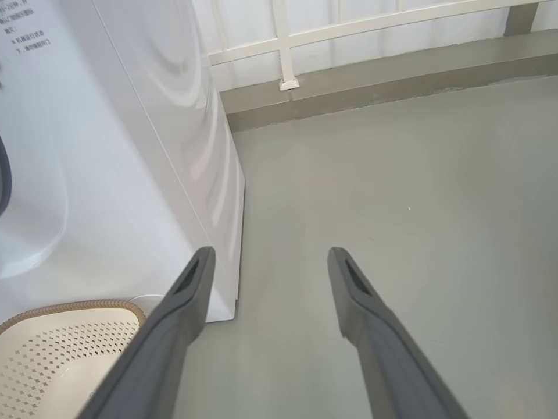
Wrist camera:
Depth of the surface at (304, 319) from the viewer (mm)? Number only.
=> 505
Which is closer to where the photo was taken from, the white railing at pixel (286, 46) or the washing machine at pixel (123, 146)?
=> washing machine
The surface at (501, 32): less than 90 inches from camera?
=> Yes.
